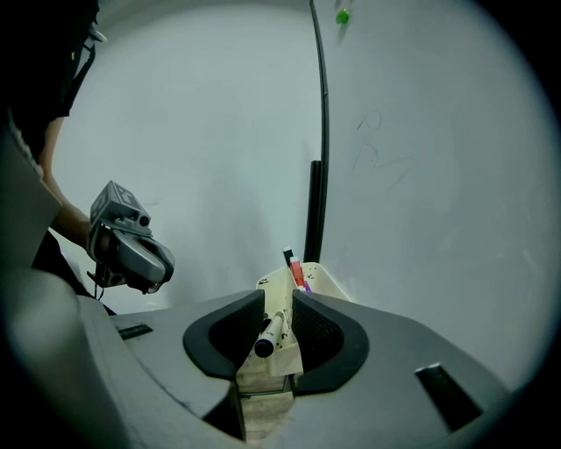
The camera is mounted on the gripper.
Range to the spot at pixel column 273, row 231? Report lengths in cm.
About 68.0 cm.
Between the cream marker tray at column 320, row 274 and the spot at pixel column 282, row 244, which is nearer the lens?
The cream marker tray at column 320, row 274.
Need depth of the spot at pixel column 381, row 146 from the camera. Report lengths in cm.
About 9.0 cm.
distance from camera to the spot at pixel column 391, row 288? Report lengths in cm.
About 8.2 cm.
